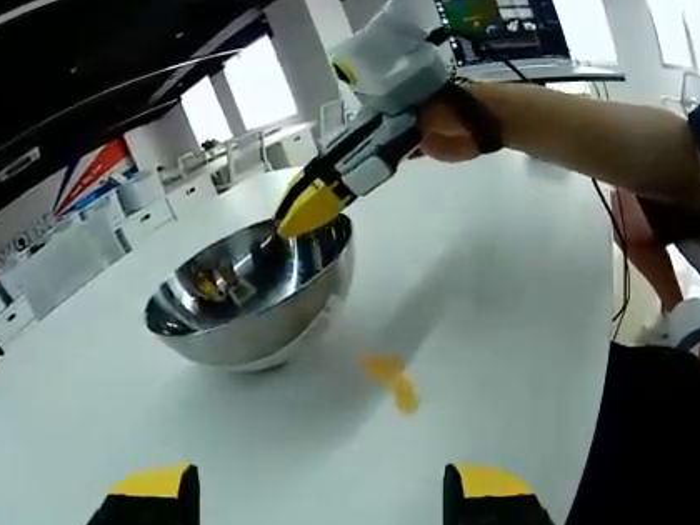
camera to point (64, 434) longer than camera to point (77, 174)? Answer yes or no.
no
Please estimate how far the stainless steel bowl at (250, 294) lies from point (64, 434).
31.0 cm
I wonder if point (512, 297) is further away from the camera than the stainless steel bowl at (250, 294). Answer yes or no.
no
What is the distance between the camera and point (425, 442)?
19.8 cm
Work out how far point (164, 122) is from the camera's viewpoint.
591.0 cm
i need the depth for point (367, 355)
28.8 cm
Report the depth value at point (159, 514).
6.3 cm
For the log: distance between point (77, 174) and point (367, 355)?
768.2 cm
